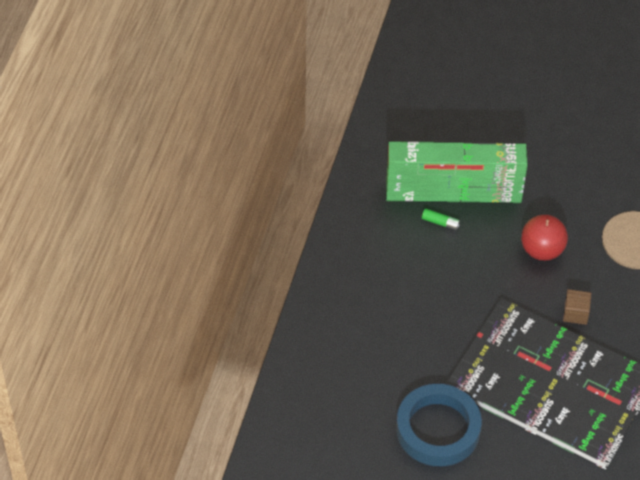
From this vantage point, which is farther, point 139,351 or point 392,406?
point 139,351

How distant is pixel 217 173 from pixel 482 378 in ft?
2.42

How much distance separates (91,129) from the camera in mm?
2306

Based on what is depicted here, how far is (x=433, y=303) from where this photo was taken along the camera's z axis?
256.8 cm

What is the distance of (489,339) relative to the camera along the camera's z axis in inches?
99.22

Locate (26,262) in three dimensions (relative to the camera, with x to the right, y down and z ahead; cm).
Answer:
(-33.0, 2.5, 217.4)

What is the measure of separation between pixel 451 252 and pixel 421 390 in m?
0.24

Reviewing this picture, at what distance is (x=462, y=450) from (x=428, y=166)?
41.2 cm

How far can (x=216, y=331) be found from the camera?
3345mm

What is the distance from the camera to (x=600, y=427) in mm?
2444

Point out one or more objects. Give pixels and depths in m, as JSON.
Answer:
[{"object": "block", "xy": [577, 306], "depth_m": 2.531}, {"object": "battery", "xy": [440, 219], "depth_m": 2.634}]

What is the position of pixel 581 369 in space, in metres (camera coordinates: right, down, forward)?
(0.337, 0.167, 2.495)

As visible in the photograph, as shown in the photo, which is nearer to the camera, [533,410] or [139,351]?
[533,410]

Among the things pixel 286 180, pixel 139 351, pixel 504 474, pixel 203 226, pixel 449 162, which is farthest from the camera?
pixel 286 180

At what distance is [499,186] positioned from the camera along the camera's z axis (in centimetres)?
263.9

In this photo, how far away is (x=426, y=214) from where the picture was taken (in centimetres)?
263.8

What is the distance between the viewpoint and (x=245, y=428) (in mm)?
2453

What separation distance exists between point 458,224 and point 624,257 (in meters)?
0.23
